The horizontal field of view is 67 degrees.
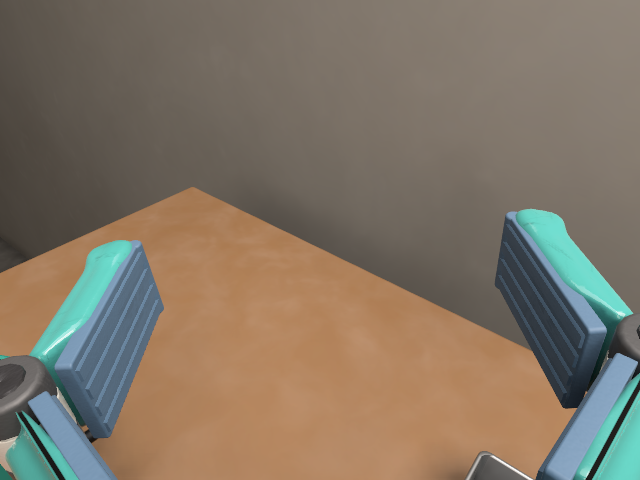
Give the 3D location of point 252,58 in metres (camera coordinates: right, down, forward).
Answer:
(-0.092, -0.246, 0.660)

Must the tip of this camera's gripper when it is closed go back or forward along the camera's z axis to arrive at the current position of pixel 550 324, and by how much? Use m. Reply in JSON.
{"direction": "back", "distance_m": 0.030}

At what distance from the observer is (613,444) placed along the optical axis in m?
0.07

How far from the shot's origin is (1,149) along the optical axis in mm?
1411

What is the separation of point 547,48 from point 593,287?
1.347 ft

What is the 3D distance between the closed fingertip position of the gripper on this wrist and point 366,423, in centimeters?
23.9

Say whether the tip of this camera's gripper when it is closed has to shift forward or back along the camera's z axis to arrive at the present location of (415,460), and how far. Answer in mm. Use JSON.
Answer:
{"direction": "forward", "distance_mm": 181}

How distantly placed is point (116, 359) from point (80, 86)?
1024mm

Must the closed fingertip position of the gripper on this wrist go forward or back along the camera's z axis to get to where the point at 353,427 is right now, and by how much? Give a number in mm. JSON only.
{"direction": "forward", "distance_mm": 200}

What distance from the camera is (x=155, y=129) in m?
0.88

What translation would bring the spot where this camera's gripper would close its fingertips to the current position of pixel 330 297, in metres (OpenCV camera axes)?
(0.008, 0.047, 0.310)

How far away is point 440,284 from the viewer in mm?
628

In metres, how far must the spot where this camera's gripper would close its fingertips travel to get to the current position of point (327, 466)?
0.22

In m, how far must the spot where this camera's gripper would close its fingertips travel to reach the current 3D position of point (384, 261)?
0.54

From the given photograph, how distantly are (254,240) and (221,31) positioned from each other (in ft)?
1.10

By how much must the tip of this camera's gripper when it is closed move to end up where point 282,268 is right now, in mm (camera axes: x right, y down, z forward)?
(-38, 22, 342)

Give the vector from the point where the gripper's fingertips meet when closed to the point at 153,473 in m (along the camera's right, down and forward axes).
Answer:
(-0.105, 0.140, 0.166)

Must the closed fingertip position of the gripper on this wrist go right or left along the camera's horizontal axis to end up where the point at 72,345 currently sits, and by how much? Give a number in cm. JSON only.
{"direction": "left", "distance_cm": 5.2}

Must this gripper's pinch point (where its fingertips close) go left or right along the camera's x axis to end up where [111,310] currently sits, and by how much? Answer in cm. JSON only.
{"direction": "left", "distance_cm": 4.9}

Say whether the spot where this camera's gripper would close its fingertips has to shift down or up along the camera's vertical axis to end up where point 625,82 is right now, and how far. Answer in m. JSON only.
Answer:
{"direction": "up", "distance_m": 0.139}
